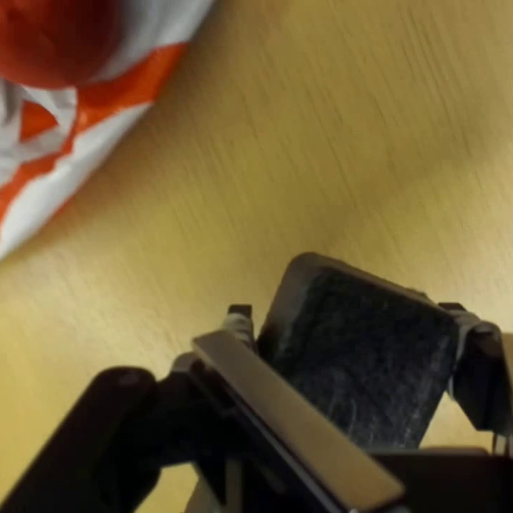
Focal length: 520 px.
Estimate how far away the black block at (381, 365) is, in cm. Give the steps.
True size ≈ 5.2 cm
Endpoints: (267, 318), (444, 391)
Apparent size = √((444 - 267)² + (391 - 318)²) = 191 px
Depth = focal length × true size / apparent size = 520 × 5.2 / 191 = 14.2 cm
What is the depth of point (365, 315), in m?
0.139
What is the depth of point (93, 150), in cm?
26.4
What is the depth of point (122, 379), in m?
0.111
